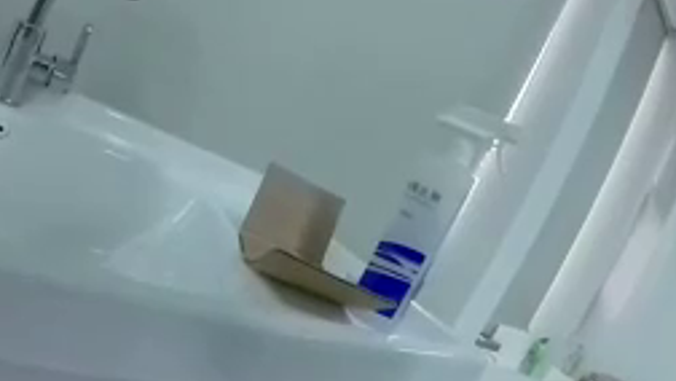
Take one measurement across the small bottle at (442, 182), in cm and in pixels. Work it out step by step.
Real span: about 22.1 cm
Endpoints: (372, 291), (487, 113)
Apparent span = sqrt((487 - 372)^2 + (291 - 113)^2) = 212 px
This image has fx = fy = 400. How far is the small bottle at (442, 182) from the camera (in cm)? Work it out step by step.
Depth = focal length * real span / apparent span = 400 * 22.1 / 212 = 41.7 cm
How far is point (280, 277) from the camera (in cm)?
37.2
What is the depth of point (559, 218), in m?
1.90
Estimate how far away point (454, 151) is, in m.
0.40
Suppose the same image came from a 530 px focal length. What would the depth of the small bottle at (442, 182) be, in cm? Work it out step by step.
Depth = focal length * real span / apparent span = 530 * 22.1 / 212 = 55.2 cm
